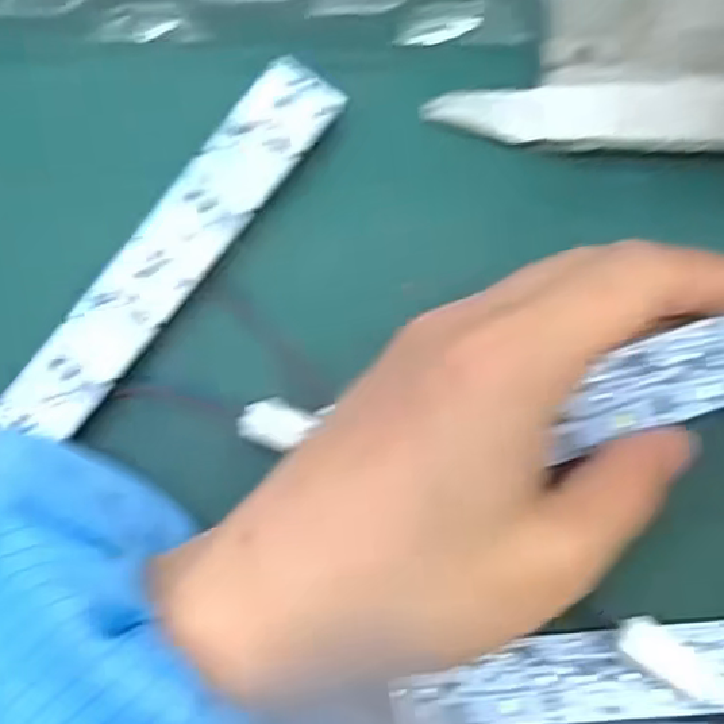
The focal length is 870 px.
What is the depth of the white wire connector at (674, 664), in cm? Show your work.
Endpoints: (622, 622), (717, 699)
Physical size ≈ 3.3 cm
Size in the image = √((717 - 622)² + (699 - 622)²) = 122 px
Distance = focal length · physical size / size in the image = 870 · 3.3 / 122 = 23.5 cm
